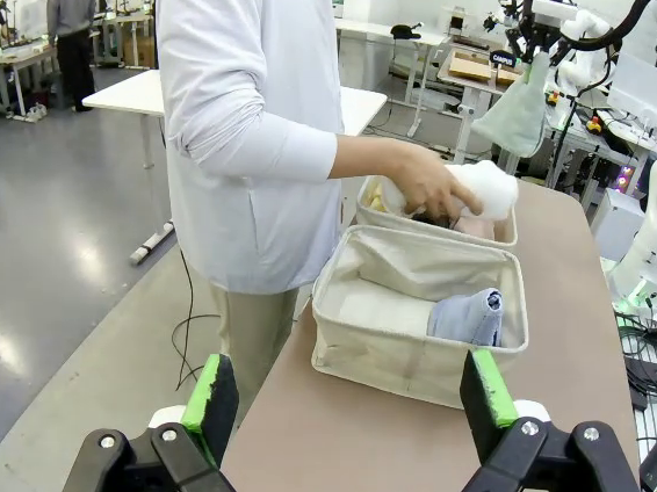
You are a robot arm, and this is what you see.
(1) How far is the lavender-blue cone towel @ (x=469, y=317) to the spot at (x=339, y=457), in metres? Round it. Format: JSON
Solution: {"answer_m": 0.24}
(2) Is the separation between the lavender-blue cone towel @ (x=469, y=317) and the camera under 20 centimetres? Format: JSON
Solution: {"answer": false}
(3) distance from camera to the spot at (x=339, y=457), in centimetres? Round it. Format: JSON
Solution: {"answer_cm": 49}
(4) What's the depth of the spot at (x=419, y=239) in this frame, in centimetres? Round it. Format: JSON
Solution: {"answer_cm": 66}
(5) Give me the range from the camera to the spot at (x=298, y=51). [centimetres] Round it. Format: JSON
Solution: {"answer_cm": 60}
